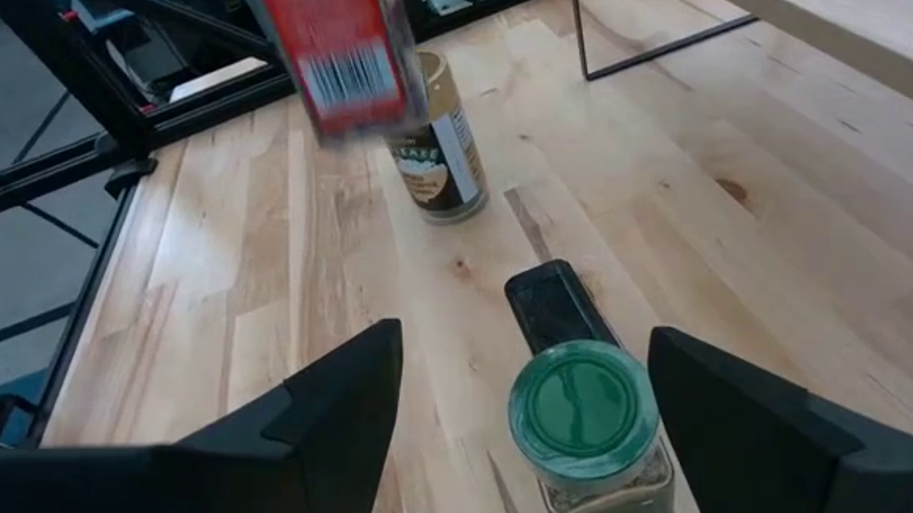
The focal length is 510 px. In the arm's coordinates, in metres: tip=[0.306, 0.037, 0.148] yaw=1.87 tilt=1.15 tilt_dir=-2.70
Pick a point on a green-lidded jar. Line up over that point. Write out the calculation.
Green-lidded jar: pixel (584, 416)
Going straight down, the gripper lands at: (572, 444)
Offset right in the image ≈ 0.005 m
Offset up in the image ≈ 0.008 m
Image right, in the arm's axes = (cos(yaw), sin(yaw)) = (cos(1.87), sin(1.87)) = (-0.295, 0.956)
Image up, in the arm's axes = (-sin(yaw), cos(yaw)) = (-0.956, -0.295)
Move = offset right · image right + offset up · image up = 0.005 · (-0.295, 0.956) + 0.008 · (-0.956, -0.295) = (-0.009, 0.002) m
New position = tip + move = (0.306, 0.037) + (-0.009, 0.002) = (0.297, 0.039) m
Distance to move = √((-0.009)² + 0.002²) = 0.009 m
Lined up before the move (within 0.02 m)? 0.009 < 0.02, so yes
